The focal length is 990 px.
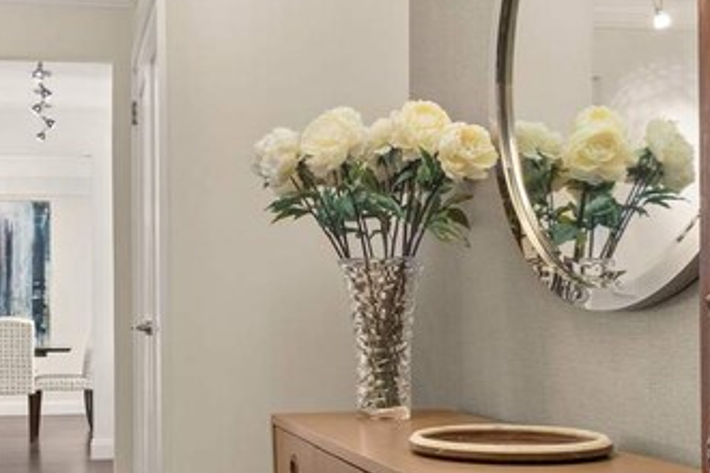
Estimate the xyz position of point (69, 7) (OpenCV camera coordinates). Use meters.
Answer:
(-1.25, -1.01, 4.30)

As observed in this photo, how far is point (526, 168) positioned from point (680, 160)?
486mm

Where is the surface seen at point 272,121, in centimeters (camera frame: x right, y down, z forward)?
(-23, -31, 268)

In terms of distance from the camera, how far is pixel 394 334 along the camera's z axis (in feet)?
6.78

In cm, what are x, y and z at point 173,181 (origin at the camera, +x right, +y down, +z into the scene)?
(-50, -15, 272)

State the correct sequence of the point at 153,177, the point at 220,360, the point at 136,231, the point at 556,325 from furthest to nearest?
the point at 136,231 > the point at 153,177 > the point at 220,360 > the point at 556,325

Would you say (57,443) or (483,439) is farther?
(57,443)

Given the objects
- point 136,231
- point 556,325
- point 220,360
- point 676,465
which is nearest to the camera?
point 676,465

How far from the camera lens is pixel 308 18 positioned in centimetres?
271

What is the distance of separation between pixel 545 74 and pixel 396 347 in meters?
0.61

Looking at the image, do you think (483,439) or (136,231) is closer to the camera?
(483,439)

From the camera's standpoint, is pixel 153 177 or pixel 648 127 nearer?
pixel 648 127

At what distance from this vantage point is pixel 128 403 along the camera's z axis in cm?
426

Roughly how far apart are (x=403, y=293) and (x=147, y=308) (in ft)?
6.00

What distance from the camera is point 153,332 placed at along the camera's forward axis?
3.37m

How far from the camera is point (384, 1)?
108 inches

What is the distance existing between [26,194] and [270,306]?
7075 millimetres

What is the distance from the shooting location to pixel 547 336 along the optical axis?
192cm

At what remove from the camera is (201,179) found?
8.74ft

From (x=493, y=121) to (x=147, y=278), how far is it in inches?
75.8

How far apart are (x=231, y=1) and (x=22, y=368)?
19.8ft

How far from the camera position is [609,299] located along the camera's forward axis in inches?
65.3

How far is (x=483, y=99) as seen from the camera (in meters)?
2.22
